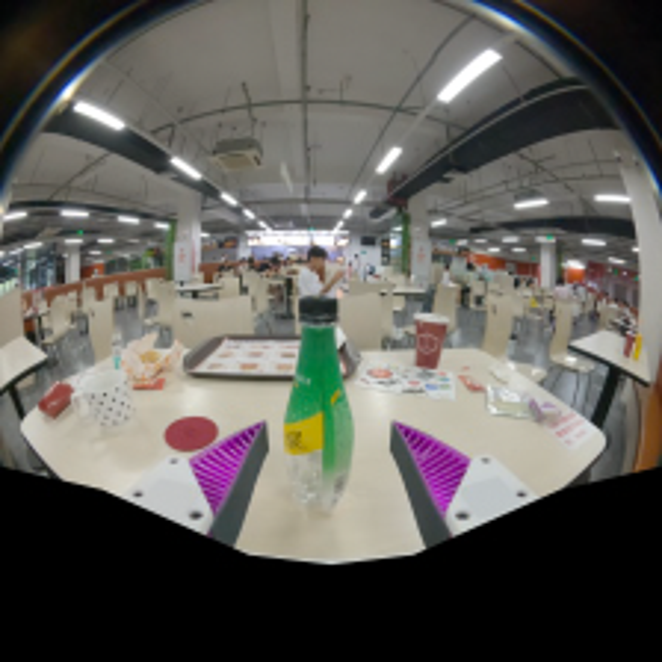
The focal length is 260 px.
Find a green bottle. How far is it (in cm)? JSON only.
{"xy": [317, 415], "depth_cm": 17.7}
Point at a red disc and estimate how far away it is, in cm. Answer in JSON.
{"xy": [193, 432], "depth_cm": 32.1}
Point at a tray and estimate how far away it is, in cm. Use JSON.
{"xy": [246, 359], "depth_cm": 62.7}
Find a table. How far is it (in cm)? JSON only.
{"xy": [492, 438], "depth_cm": 31.7}
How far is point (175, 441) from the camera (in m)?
0.29
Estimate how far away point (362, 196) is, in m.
5.63
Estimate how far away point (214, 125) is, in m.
2.82
